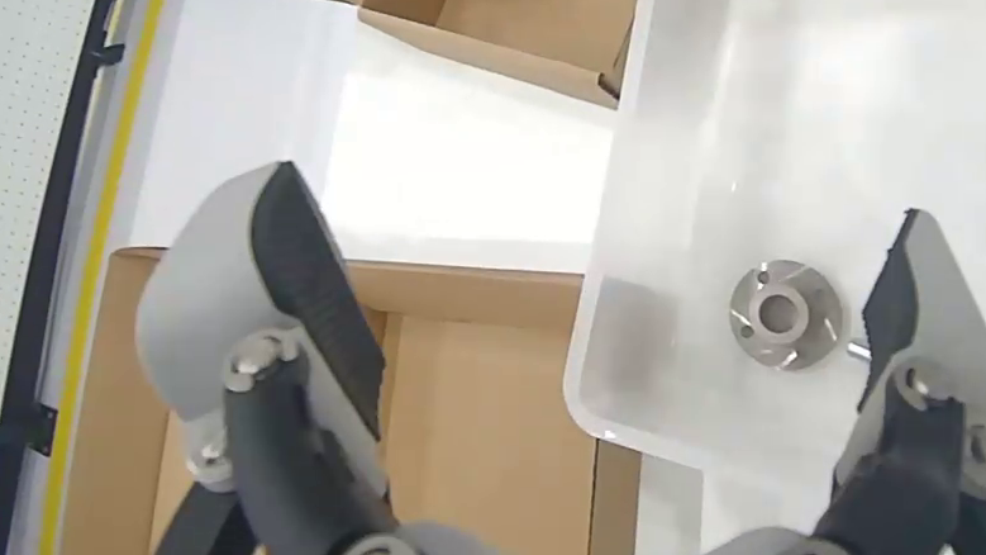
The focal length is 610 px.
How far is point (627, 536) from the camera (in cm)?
31.8
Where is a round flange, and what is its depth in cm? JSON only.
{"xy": [785, 309], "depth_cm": 30.5}
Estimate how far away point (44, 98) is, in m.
1.656
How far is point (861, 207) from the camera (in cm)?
30.8
